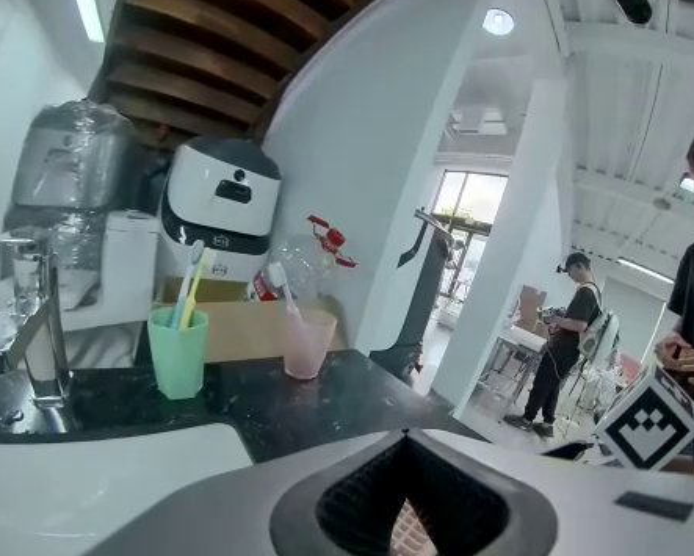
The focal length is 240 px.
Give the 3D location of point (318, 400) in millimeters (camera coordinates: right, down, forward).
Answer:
(-45, 170, 309)

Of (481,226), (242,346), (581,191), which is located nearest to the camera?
(242,346)

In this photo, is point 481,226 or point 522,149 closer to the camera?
point 522,149

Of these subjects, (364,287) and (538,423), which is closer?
(364,287)

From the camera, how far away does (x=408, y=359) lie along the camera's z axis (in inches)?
56.81

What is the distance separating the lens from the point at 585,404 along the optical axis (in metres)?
1.716

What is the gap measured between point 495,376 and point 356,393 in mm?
2508

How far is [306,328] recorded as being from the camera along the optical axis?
337 millimetres

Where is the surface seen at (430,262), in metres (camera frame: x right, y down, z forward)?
(0.492, -0.103, 1.363)

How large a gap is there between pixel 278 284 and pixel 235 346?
15.30 inches

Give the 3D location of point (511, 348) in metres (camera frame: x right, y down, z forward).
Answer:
(1.496, 0.625, 1.761)

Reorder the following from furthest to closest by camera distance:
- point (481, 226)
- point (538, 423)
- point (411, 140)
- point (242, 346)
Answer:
point (481, 226) → point (538, 423) → point (411, 140) → point (242, 346)

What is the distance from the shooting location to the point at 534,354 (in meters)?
1.657

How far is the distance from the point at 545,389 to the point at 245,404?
2.345m

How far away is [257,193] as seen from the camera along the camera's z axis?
1.159 metres

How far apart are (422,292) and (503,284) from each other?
495 mm

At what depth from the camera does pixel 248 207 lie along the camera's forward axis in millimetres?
1145

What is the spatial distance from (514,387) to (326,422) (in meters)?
2.608

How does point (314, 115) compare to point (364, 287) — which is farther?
point (314, 115)

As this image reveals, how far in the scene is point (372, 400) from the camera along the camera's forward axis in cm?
33.2

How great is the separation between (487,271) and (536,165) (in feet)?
2.476

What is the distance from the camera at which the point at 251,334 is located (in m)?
0.631

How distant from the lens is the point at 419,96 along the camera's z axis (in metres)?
0.767
